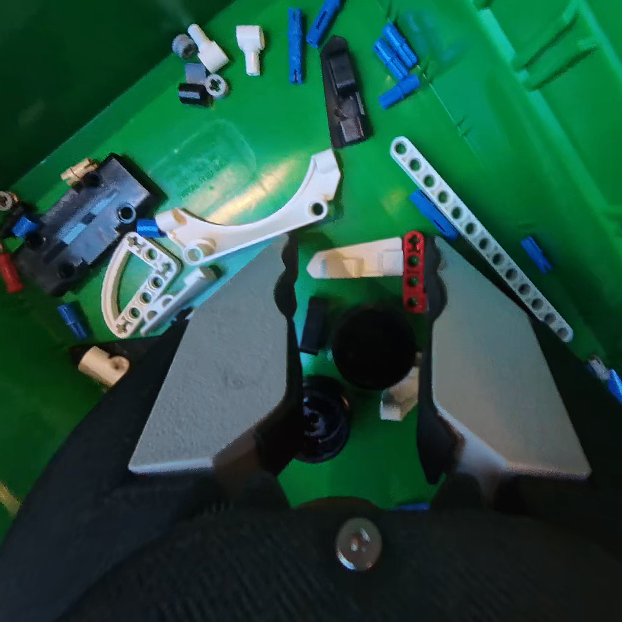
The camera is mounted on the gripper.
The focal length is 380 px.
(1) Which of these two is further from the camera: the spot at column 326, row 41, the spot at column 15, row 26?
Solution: the spot at column 326, row 41
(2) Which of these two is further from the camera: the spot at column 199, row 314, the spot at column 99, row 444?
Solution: the spot at column 199, row 314
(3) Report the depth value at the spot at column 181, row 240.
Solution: around 15.7 cm
